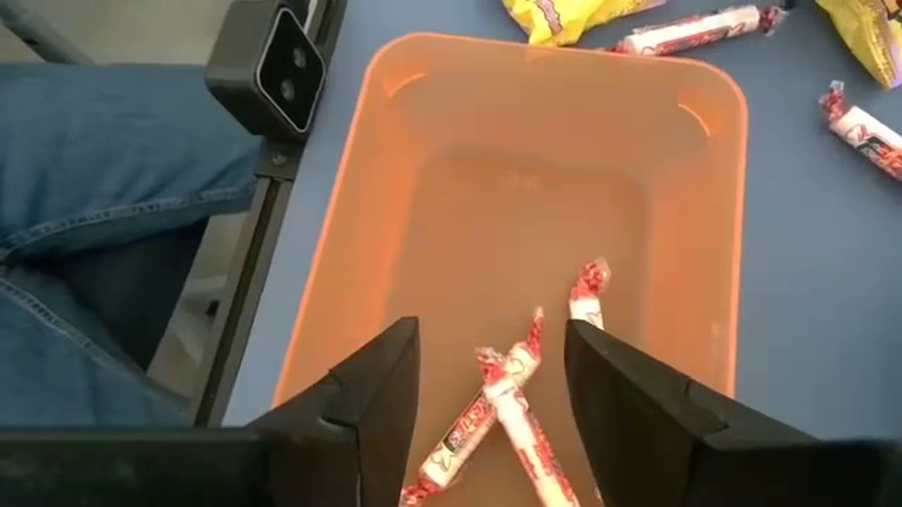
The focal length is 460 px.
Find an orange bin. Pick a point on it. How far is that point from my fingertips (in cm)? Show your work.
Where the fingertips would meet: at (500, 333), depth ≈ 10.9 cm
Orange bin: at (381, 211), depth ≈ 18.6 cm
Ahead = object depth − fingertip depth = 18.6 − 10.9 = 7.7 cm
Right of the fingertips ≈ -4.1 cm
Down from the fingertips ≈ -3.6 cm
Straight-line distance = √(ahead² + right² + down²) = √(7.7² + (-4.1)² + (-3.6)²) = 9.4 cm
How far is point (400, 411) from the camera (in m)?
0.081
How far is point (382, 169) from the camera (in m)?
0.180
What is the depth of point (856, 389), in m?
0.177
